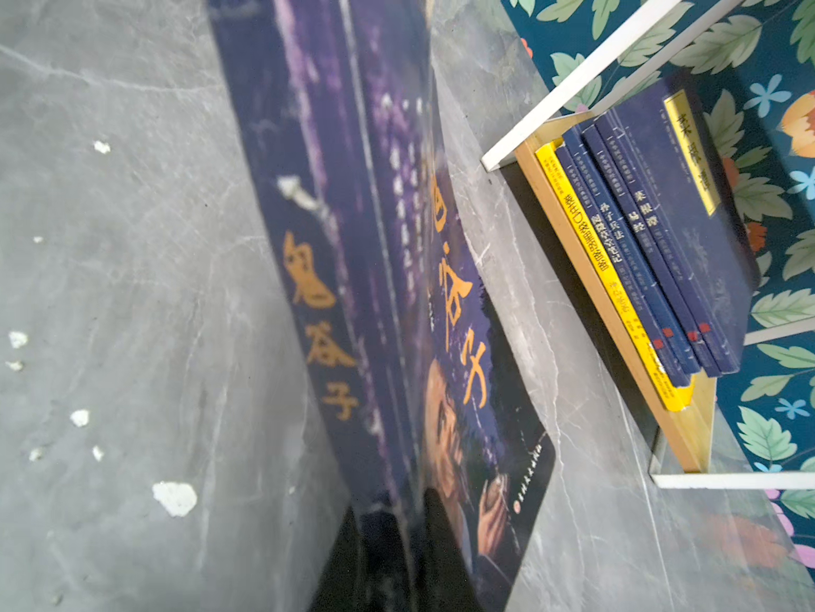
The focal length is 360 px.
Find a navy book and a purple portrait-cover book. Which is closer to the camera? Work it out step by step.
Navy book: at (678, 185), depth ≈ 25.9 cm
Purple portrait-cover book: at (457, 387), depth ≈ 16.9 cm
Compare the depths: 16.9 < 25.9
Closer to the camera: purple portrait-cover book
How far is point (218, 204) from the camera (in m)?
0.152
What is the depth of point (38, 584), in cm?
9.2
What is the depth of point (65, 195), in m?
0.121
